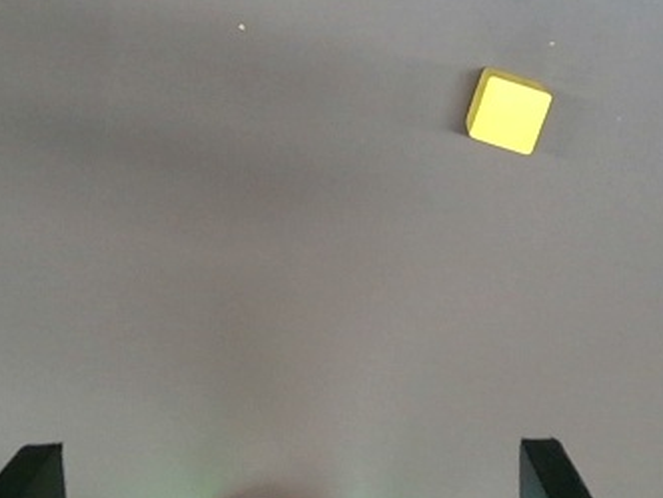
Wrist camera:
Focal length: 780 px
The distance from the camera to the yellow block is 58 cm.
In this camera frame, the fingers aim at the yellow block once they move up.
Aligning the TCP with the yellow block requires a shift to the right.
